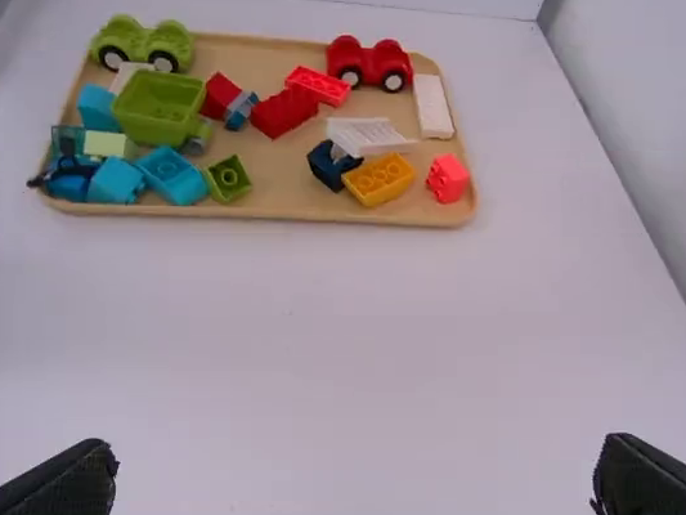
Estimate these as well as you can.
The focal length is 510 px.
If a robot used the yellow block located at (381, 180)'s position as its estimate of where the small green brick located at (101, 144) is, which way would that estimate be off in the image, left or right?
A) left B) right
B)

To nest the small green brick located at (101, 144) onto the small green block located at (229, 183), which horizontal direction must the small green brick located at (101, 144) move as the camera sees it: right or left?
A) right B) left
A)

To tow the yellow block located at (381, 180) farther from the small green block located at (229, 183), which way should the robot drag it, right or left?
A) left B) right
B)

